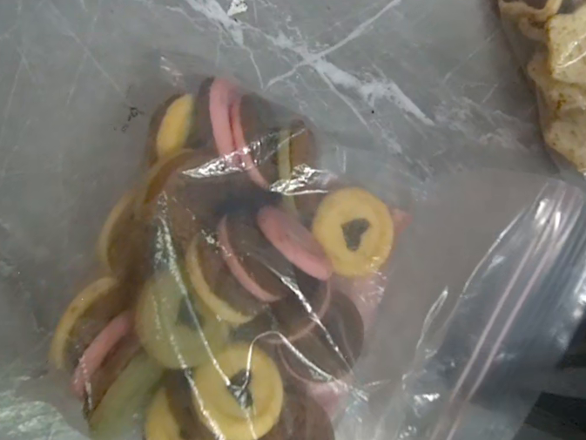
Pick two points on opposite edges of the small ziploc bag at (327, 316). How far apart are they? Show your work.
Actual span ≈ 15.8 cm
Opposite edges: (99, 235), (514, 383)
Apparent span = √((514 − 99)² + (383 − 235)²) = 441 px
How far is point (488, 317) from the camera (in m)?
0.221
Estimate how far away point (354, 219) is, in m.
0.209
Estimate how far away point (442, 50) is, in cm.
22.9
